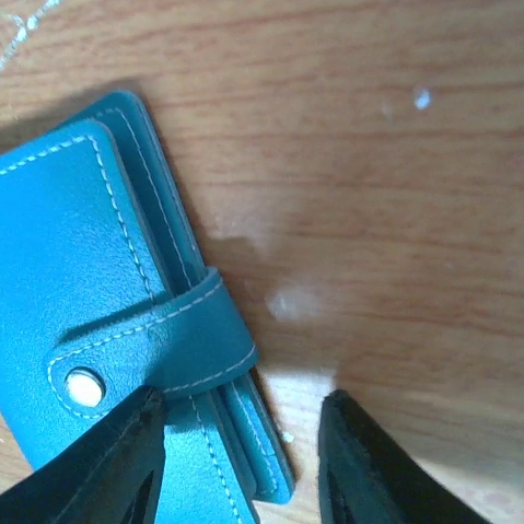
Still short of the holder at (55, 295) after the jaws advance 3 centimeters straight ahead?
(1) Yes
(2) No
(2) No
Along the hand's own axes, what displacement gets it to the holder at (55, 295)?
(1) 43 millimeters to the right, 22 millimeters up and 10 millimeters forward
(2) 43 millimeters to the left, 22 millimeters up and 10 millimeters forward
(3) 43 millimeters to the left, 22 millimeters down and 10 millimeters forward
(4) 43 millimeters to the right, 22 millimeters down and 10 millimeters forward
(2) 43 millimeters to the left, 22 millimeters up and 10 millimeters forward
